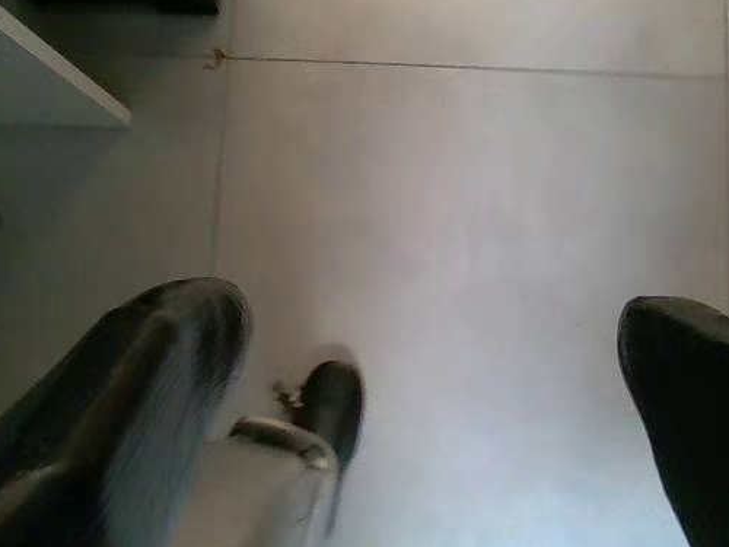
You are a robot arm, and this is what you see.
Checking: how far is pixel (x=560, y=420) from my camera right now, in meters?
0.636
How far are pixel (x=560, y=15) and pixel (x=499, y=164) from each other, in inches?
8.0
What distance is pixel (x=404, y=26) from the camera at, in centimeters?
68.2
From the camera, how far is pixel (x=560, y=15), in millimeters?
685
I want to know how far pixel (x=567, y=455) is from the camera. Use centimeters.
63.5
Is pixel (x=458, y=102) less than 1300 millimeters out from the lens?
yes
